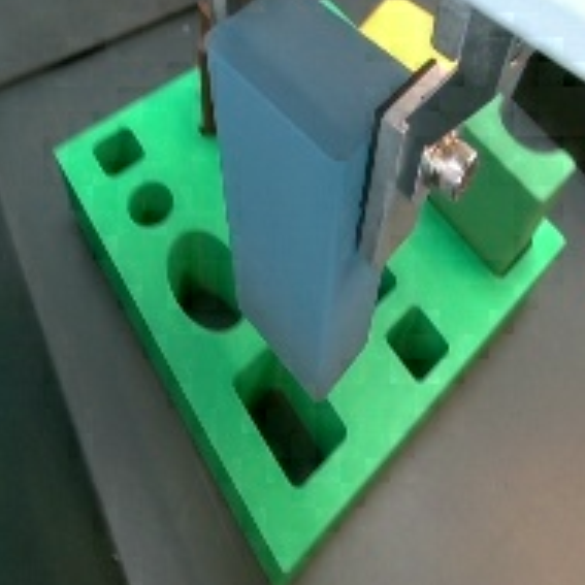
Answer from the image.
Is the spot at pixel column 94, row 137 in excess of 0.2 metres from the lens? yep
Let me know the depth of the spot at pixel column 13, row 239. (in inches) Maybe 12.7 inches.
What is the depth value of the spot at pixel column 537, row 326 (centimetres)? 33.5 centimetres, roughly.
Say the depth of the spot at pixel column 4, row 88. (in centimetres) It's about 38.0 centimetres away.
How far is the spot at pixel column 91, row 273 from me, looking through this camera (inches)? 12.5 inches from the camera.
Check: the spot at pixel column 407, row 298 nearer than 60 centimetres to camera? yep
